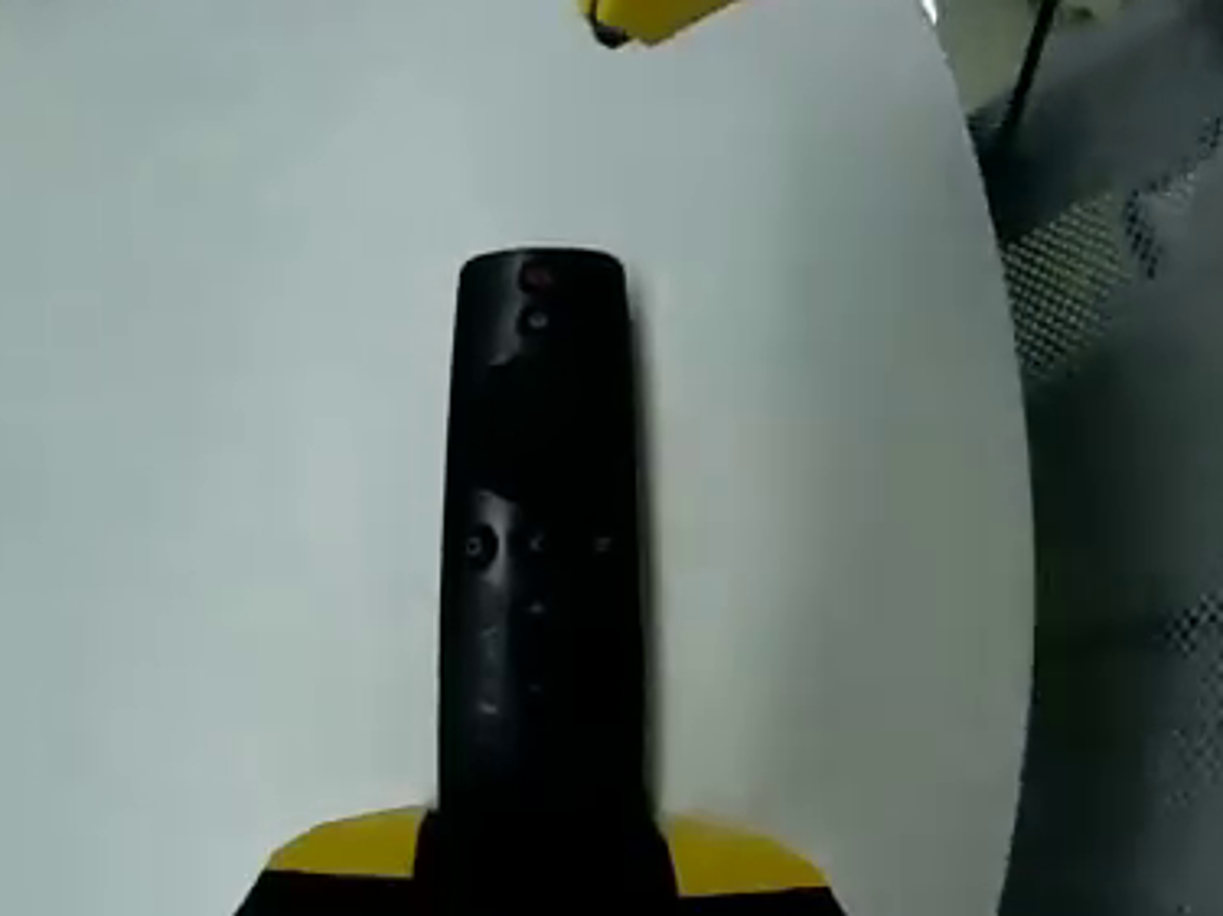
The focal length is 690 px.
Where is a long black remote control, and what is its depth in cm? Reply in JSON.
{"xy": [543, 832], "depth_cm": 10.6}
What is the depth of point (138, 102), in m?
0.20
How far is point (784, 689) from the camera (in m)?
0.13
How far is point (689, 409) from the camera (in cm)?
14.9
